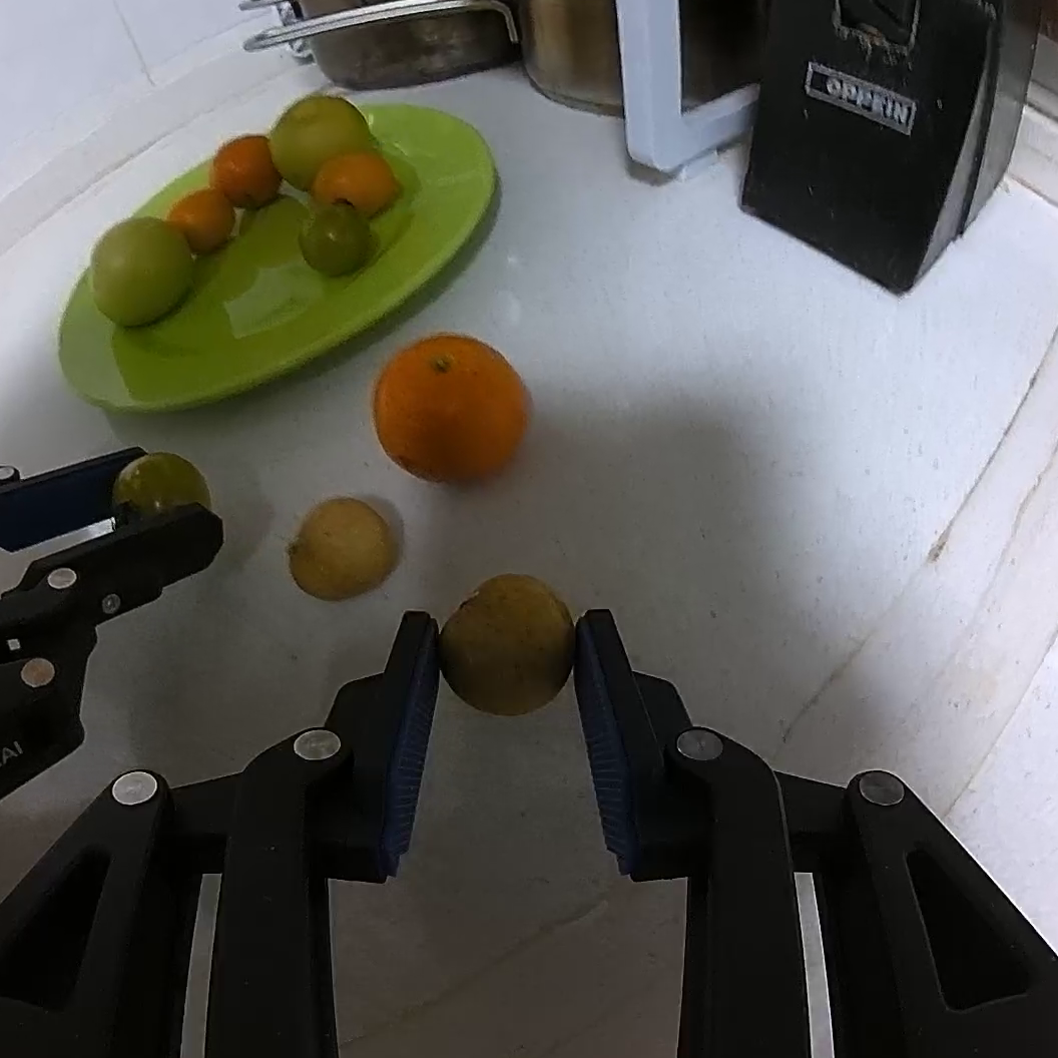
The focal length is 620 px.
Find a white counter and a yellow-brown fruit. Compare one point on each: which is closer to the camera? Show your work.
White counter: at (849, 474), depth ≈ 16.0 cm
Yellow-brown fruit: at (506, 641), depth ≈ 11.1 cm
Depths: 11.1 < 16.0
Closer: yellow-brown fruit
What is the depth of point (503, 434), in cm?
16.1
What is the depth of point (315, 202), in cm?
27.2
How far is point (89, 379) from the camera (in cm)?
21.1
